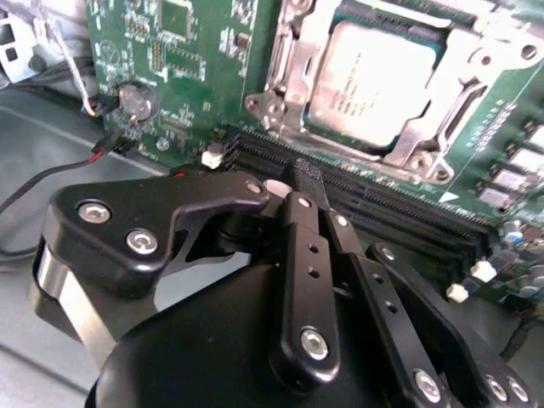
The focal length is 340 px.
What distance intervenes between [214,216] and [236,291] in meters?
0.037

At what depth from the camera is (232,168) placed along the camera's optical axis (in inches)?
7.41

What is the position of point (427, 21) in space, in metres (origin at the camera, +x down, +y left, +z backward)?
(-0.064, -0.055, -0.117)

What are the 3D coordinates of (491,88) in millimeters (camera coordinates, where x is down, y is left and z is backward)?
(-43, -83, -126)

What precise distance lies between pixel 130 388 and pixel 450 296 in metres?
0.166

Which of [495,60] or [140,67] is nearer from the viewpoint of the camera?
[495,60]

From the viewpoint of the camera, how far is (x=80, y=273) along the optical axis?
0.070 m

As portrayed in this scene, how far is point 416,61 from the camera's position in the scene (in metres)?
0.123

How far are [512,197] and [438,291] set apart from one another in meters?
0.068

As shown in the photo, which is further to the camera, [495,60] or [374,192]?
[374,192]

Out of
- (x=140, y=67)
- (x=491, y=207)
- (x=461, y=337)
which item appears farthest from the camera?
(x=140, y=67)

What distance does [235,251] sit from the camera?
11.2cm

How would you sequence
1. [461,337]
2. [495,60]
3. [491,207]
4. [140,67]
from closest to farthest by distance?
[461,337] → [495,60] → [491,207] → [140,67]

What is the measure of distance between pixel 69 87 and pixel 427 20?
0.726ft

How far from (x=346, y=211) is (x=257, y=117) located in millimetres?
68

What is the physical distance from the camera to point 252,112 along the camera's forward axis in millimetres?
168

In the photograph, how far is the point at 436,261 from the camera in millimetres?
182

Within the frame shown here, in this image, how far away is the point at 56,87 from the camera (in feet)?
0.761

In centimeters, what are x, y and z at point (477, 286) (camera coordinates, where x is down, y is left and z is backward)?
(4.1, -9.9, -16.0)

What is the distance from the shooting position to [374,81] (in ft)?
0.431

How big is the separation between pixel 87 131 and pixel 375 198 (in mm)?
191

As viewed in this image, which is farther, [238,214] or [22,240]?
[22,240]

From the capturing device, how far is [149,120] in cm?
19.6
